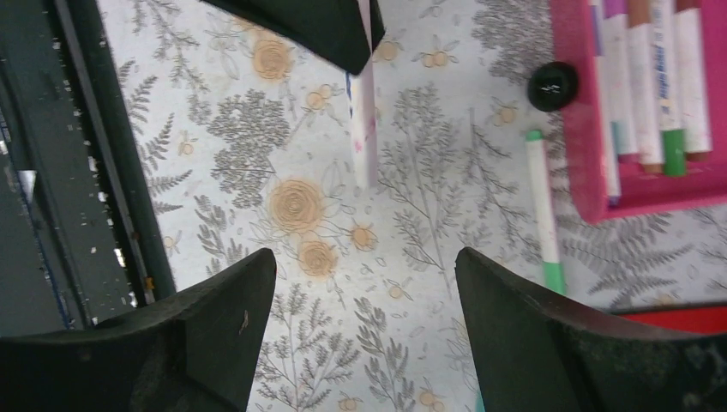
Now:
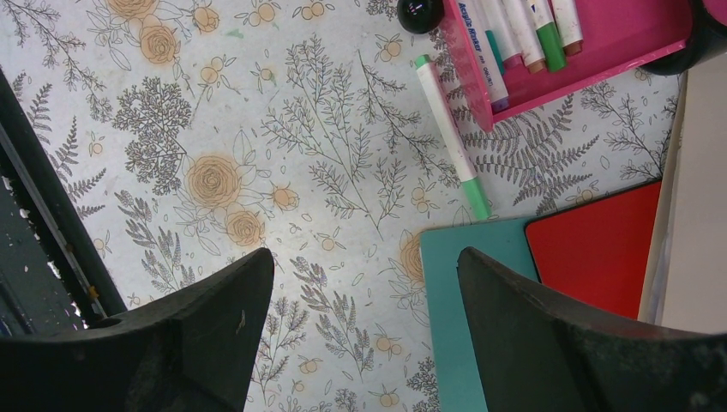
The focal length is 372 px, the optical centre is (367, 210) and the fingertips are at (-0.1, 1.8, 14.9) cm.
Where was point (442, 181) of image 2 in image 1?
[524, 255]
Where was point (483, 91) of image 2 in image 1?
[592, 179]
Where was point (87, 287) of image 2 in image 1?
[144, 278]
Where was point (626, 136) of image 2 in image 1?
[721, 251]
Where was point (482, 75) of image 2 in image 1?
[599, 165]
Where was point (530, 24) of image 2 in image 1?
[657, 125]
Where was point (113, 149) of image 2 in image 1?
[203, 153]
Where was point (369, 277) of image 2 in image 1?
[428, 332]
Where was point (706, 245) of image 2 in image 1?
out of view
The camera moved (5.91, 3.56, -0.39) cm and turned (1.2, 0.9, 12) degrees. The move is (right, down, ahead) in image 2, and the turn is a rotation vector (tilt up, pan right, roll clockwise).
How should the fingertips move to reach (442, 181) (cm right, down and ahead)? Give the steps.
Match in image 1: (524, 255)
Lens distortion: small
Without the rotation = (524, 255) rotated by (-1.2, -0.9, -12) degrees = (524, 230)
Shift in x = 524 - 442 = 82 px
Pixels from centre = 524 - 367 = 157 px
Depth = (focal length * move right - pixels from centre * move ahead) / shift = (372 * 5.91 - 157 * (-0.39)) / 82 = (2198.52 - (-61.23)) / 82 = 2259.75 / 82 = 27.6 cm
Right of the camera = (x - centre x) * depth / focal length = (442 - 367) * 27.6 / 372 = 5.6 cm
Down from the camera = (y - centre y) * depth / focal length = (181 - 210) * 27.6 / 372 = -2.2 cm
From the fingertips = (right, down, depth) - fingertips = (5.6, -2.2, 27.6) - (-0.1, 1.8, 14.9) = (5.7, -4.0, 12.7) cm
Between the fingers? no
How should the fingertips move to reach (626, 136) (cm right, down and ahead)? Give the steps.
Match in image 1: (721, 251)
Lens distortion: small
Without the rotation = (721, 251) rotated by (-1.2, -0.9, -12) degrees = (712, 185)
Shift in x = 712 - 626 = 86 px
Pixels from centre = 712 - 367 = 345 px
Depth = (focal length * move right - pixels from centre * move ahead) / shift = (372 * 5.91 - 345 * (-0.39)) / 86 = (2198.52 - (-134.55)) / 86 = 2333.07 / 86 = 27.1 cm
Right of the camera ≈ 19.1 cm
Down from the camera ≈ -5.4 cm
From the fingertips = (right, down, depth) - fingertips = (19.1, -5.4, 27.1) - (-0.1, 1.8, 14.9) = (19.2, -7.2, 12.2) cm
Between the fingers? no
